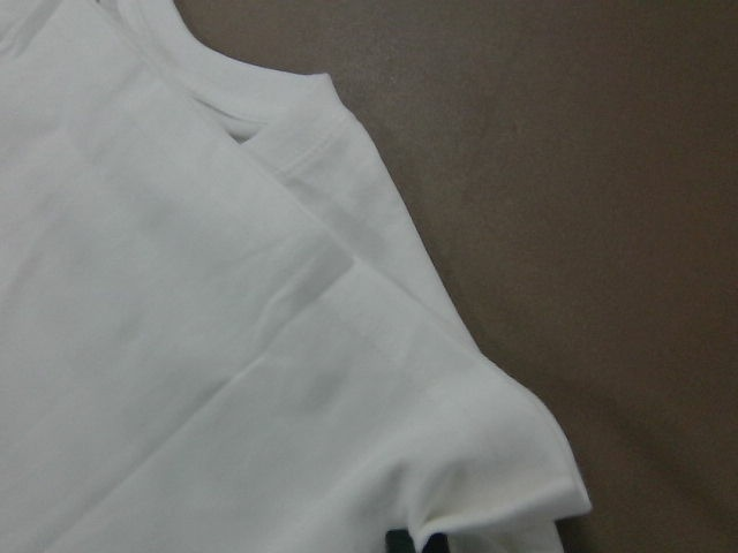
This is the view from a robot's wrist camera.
deeper object, the point at (644,378) vs the point at (141,289)	the point at (141,289)
the point at (14,470) distance to camera	8.0 inches
the point at (87,459) camera depth	7.7 inches
the point at (597,138) ↔ the point at (141,289) distance	7.3 inches
the point at (37,136) distance from viewpoint	9.9 inches
